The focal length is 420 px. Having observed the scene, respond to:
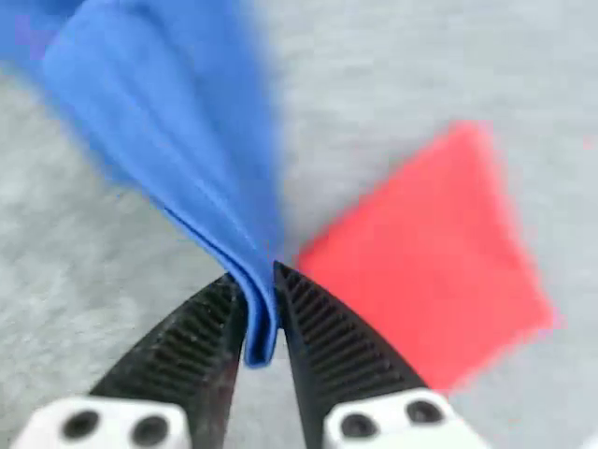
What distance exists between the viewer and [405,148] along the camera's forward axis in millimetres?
240

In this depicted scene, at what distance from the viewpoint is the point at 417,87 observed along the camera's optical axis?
0.759 feet

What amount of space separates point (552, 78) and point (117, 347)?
0.294 meters

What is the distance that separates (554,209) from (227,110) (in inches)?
9.36

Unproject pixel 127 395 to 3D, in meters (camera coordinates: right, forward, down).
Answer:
(-0.031, 0.081, 0.033)

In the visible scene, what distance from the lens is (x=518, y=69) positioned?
250 millimetres

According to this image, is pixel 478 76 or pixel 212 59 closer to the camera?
pixel 212 59

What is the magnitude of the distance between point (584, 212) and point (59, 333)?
0.342 metres

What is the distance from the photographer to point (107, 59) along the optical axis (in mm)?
157

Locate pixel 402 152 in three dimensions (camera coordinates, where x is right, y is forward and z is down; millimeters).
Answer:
(61, 240, -38)

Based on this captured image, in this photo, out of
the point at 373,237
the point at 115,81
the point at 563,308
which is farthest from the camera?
the point at 563,308

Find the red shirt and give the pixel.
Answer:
(420, 271)

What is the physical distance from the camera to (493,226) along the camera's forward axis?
259mm

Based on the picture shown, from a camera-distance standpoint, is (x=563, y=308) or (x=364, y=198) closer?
(x=364, y=198)

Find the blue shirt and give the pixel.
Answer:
(168, 122)

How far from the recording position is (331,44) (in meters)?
0.209

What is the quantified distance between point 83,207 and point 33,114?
0.043 m

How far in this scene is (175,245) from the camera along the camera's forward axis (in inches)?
8.27

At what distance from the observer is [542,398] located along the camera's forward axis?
1.174ft
